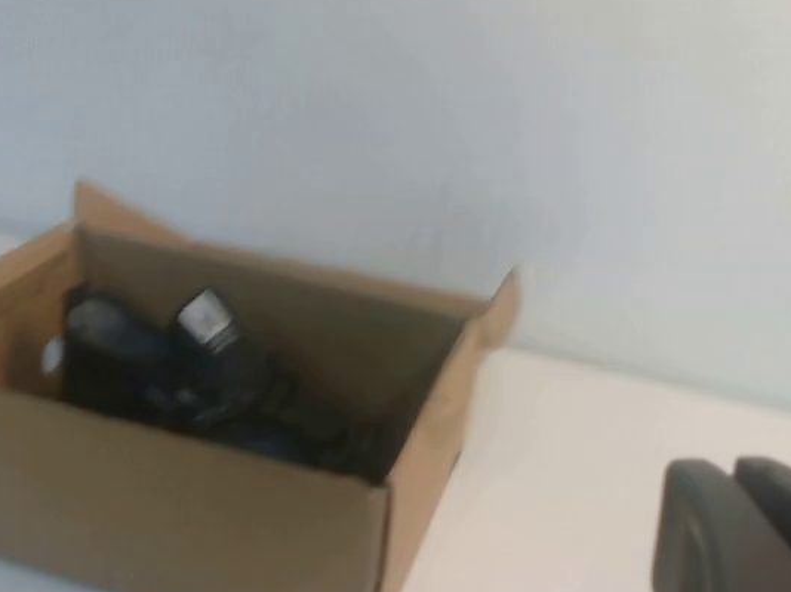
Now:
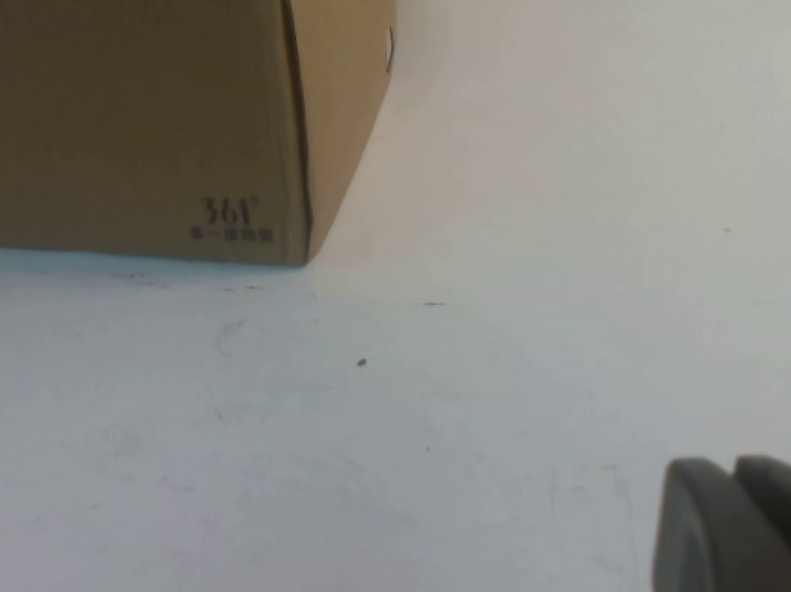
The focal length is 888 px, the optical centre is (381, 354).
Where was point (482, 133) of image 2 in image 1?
[516, 551]
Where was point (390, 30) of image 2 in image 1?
[456, 443]
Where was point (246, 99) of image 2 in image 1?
[343, 557]
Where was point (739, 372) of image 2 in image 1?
out of view
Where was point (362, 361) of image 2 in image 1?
out of view
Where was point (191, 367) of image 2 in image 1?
out of view
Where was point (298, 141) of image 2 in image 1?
[374, 587]
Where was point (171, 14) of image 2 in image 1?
[303, 496]
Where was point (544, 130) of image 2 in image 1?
[567, 559]
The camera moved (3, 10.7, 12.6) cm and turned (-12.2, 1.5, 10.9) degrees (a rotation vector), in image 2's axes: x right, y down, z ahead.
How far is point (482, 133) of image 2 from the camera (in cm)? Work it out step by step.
Match in image 1: (516, 551)
Lens distortion: small
Without the rotation = (516, 551) rotated by (12.2, -1.5, -10.9) degrees = (506, 334)
Parallax in y = 334 - 133 = 201 px
Pixels from centre = 334 - 354 = -20 px
Depth = (focal length * move down - pixels from centre * move ahead) / parallax = (888 * 10.7 - (-20) * 12.6) / 201 = (9501.6 - (-252)) / 201 = 9753.6 / 201 = 48.5 cm
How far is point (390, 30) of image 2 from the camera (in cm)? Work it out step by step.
Match in image 1: (456, 443)
Lens distortion: small
Without the rotation = (456, 443) rotated by (12.2, -1.5, -10.9) degrees = (430, 241)
Parallax in y = 241 - 30 = 211 px
Pixels from centre = 241 - 354 = -113 px
Depth = (focal length * move down - pixels from centre * move ahead) / parallax = (888 * 10.7 - (-113) * 12.6) / 211 = (9501.6 - (-1423.8)) / 211 = 10925.4 / 211 = 51.8 cm
